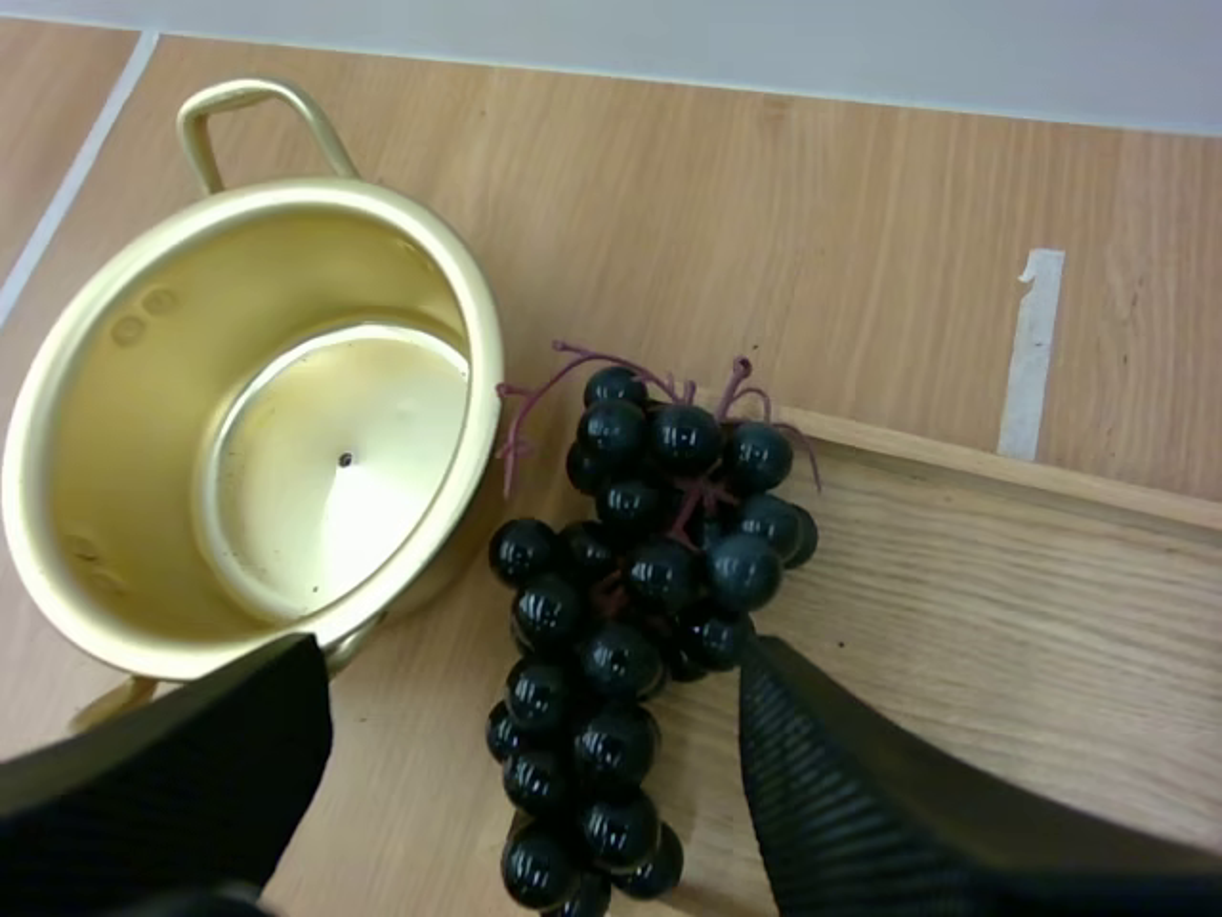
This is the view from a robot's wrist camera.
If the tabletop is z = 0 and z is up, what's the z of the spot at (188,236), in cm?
It's 6.7 cm up.
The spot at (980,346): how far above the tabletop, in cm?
Its height is 0.0 cm.
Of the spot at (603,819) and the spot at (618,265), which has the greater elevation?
The spot at (603,819) is higher.
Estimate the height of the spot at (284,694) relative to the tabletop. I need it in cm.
It's 15.7 cm up.
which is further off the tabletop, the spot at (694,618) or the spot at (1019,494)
It's the spot at (694,618).
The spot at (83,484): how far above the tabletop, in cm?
It's 5.4 cm up.
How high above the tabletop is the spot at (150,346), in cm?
Its height is 4.8 cm.
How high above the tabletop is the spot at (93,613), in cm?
Its height is 6.9 cm.
